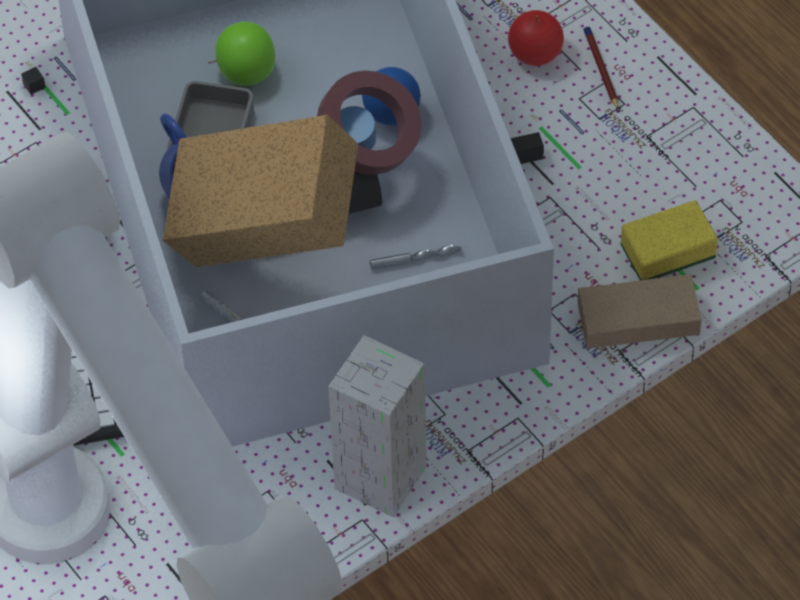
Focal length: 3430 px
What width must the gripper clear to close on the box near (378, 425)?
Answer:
~0.3 feet
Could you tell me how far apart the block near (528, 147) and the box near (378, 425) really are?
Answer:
~1.7 feet
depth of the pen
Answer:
~13.0 feet
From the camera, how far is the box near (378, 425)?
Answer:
~11.5 feet
